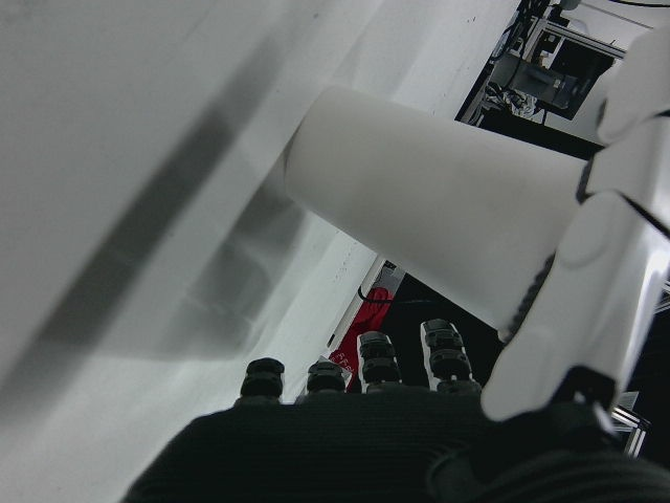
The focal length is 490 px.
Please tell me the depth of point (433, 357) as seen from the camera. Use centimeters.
Roughly 17.5 cm.
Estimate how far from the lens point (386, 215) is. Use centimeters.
The camera is 17.4 cm from point (386, 215).
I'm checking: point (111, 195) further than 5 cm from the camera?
Yep
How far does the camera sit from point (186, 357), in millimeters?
192 mm, roughly.
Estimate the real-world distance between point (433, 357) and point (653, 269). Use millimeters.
Best guess: 103 mm.
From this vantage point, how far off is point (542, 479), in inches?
It's 2.7 in away.
